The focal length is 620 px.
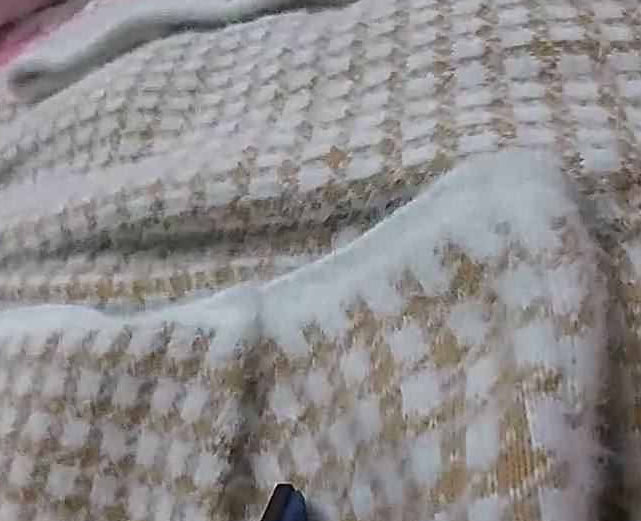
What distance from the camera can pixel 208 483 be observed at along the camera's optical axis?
5.09 inches

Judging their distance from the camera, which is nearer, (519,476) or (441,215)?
(519,476)

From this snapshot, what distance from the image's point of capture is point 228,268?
163 millimetres

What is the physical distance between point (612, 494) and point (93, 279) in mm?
154

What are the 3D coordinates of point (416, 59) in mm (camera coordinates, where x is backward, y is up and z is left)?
(-166, 57, -25)

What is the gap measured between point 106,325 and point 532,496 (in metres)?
0.116

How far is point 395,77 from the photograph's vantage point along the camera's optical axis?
0.168 m

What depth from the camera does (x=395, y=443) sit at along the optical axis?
0.112 meters

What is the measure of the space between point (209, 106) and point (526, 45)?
0.341ft

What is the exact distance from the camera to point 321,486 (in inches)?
4.70

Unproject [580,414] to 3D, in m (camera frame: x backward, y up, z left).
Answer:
(-0.093, -0.025, -0.043)

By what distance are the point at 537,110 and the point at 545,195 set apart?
0.030 m

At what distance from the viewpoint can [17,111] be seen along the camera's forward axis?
31.2cm

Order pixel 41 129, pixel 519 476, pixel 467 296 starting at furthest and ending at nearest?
pixel 41 129 > pixel 467 296 > pixel 519 476

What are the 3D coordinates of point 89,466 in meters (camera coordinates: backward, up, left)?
(-0.141, -0.049, 0.060)

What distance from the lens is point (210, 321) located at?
0.477 feet

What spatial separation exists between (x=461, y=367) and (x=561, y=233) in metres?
0.033

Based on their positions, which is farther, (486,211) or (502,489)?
(486,211)

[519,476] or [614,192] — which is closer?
[519,476]

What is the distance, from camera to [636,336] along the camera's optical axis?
4.14 inches

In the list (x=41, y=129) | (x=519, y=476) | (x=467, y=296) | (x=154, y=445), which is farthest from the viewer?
(x=41, y=129)

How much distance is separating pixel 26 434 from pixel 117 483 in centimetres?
3.6

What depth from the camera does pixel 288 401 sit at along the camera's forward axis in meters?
0.132
